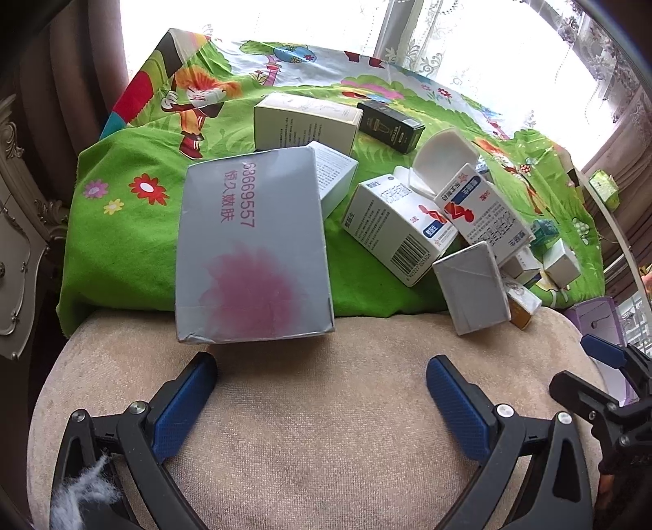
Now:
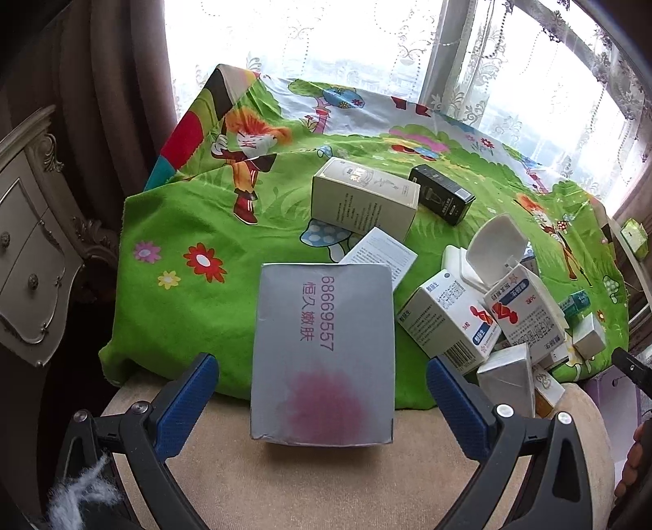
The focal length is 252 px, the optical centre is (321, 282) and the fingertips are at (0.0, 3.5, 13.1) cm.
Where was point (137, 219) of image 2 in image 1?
[89, 168]
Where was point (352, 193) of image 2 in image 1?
[292, 117]
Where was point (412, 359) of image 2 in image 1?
[363, 265]
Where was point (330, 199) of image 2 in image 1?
[271, 126]
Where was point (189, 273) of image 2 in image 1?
[133, 198]
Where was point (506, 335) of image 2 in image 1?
[464, 235]
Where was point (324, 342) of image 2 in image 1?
[245, 219]
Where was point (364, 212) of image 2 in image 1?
[306, 134]
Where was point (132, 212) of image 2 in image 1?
[84, 163]
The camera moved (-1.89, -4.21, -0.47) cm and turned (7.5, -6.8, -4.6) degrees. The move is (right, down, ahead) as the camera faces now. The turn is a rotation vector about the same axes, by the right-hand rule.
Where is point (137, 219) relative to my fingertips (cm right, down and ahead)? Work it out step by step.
Same point in image 1: (89, 168)
Lens distortion: too large to triangulate
Depth ≈ 17.3 cm
Right of the camera ≈ -16.1 cm
Down from the camera ≈ -5.5 cm
Offset = (right, down, depth) - fingertips = (-16.1, -5.5, 17.3) - (0.0, 3.5, 13.1) = (-16.1, -9.0, 4.2) cm
Is that point where the fingertips would close? no
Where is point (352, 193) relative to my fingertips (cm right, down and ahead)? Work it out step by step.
Same point in image 1: (292, 117)
Lens distortion: too large to triangulate
Depth ≈ 21.1 cm
Right of the camera ≈ 2.7 cm
Down from the camera ≈ -7.8 cm
Offset = (right, down, depth) - fingertips = (2.7, -7.8, 21.1) - (0.0, 3.5, 13.1) = (2.7, -11.3, 8.0) cm
Is that point where the fingertips would close? no
